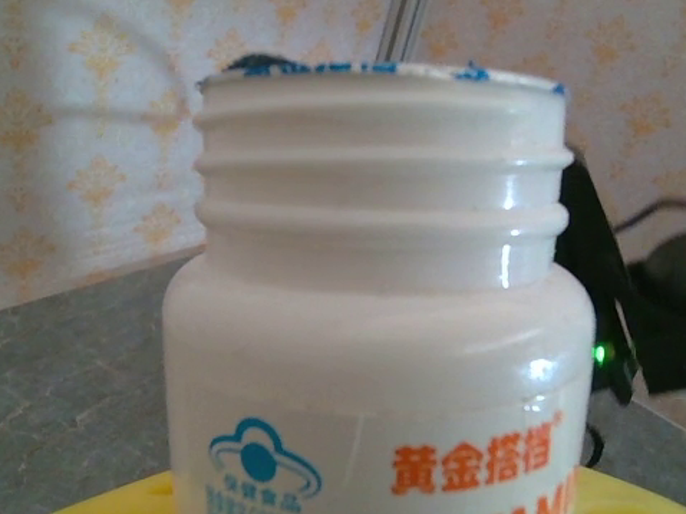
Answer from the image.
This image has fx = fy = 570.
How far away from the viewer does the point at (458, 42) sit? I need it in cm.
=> Close to 75 centimeters.
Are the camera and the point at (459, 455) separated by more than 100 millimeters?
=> no
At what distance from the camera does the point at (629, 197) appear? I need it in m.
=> Roughly 0.66 meters from the viewpoint.
